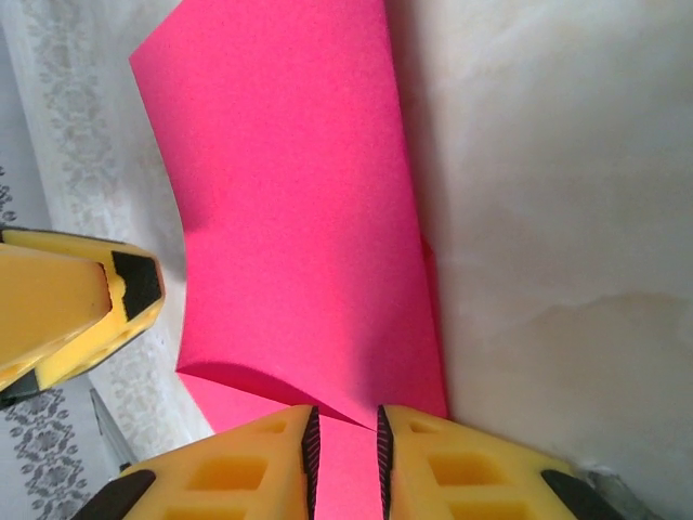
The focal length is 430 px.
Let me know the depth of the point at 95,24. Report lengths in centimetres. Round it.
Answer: About 21 centimetres from the camera.
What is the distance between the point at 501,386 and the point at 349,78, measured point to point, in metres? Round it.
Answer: That's roughly 0.06 metres.
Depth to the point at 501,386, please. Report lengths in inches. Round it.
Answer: 3 inches, roughly.
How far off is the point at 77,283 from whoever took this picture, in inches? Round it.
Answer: 4 inches from the camera.
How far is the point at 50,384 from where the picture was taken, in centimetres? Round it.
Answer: Looks like 15 centimetres.
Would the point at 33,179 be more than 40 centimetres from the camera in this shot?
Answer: yep
